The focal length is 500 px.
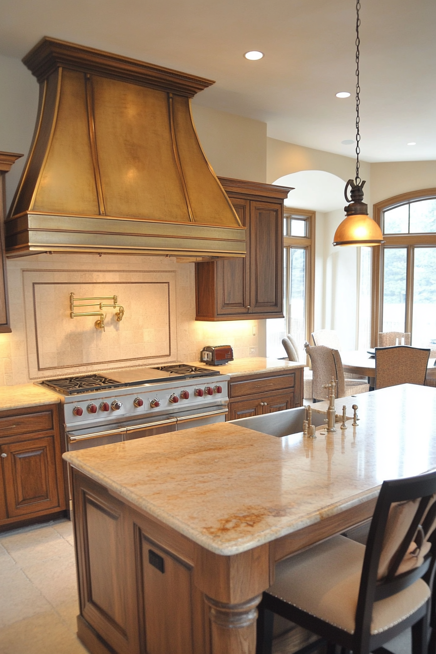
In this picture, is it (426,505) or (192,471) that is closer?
(426,505)

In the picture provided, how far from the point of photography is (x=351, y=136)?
593 cm

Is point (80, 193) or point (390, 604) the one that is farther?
point (80, 193)

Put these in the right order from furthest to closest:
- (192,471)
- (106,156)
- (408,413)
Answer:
(106,156) > (408,413) > (192,471)

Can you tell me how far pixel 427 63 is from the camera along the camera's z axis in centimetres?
388

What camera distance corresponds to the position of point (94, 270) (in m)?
4.19

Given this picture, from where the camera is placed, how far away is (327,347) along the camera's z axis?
5.50m

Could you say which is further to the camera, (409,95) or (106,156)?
(409,95)

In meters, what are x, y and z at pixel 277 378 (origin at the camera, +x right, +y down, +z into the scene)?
(0.55, 0.48, 4.67)

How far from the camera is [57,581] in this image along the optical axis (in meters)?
2.87

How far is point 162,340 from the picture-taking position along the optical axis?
470 cm

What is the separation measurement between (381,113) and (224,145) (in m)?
1.63

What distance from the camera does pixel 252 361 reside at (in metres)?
5.02

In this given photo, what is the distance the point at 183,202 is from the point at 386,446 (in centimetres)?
240

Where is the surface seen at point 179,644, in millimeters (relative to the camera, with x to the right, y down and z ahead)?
(-129, 1064, 1682)

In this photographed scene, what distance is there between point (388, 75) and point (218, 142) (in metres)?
1.65

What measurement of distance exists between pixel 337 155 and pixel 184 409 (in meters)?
4.51

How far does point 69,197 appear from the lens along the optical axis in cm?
328

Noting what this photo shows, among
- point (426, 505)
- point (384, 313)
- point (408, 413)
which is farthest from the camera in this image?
point (384, 313)

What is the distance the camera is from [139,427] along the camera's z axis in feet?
12.3

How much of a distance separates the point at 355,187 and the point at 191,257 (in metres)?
1.51

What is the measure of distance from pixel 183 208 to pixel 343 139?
3.16 meters

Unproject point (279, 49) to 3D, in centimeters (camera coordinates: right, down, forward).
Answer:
(44, -198, 359)
